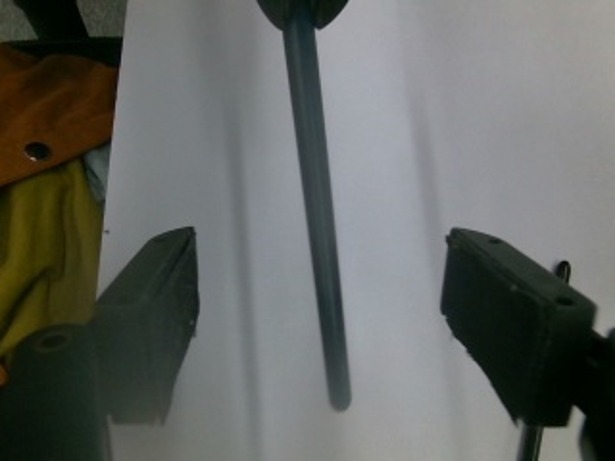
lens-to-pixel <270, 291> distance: 192 mm
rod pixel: <314, 193>
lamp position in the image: lamp not found
